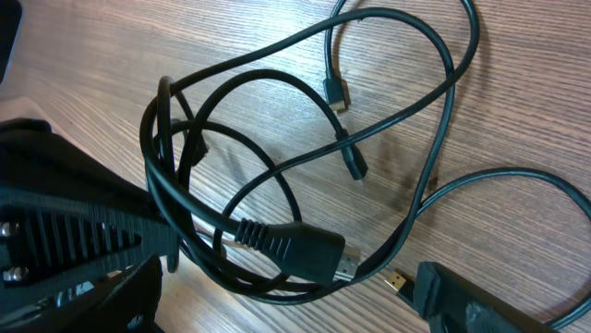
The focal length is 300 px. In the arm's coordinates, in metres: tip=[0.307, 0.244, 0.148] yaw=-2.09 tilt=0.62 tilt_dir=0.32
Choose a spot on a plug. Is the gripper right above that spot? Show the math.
Plug: pixel (305, 248)
Going straight down, the gripper lands at: (324, 252)
Offset right in the picture ≈ -0.007 m
Offset up in the picture ≈ 0.002 m
Picture right, in the arm's axes = (cos(yaw), sin(yaw)) = (cos(-2.09), sin(-2.09)) = (-0.496, -0.868)
Picture up, in the arm's axes = (-sin(yaw), cos(yaw)) = (0.868, -0.496)
Move = offset right × picture right + offset up × picture up = -0.007 × (-0.496, -0.868) + 0.002 × (0.868, -0.496) = (0.005, 0.005) m
Target = tip + move = (0.307, 0.244) + (0.005, 0.005) = (0.312, 0.249) m
Distance to move = √(0.005² + 0.005²) = 0.007 m
Lined up (within 0.02 m)? 0.007 < 0.02, so yes
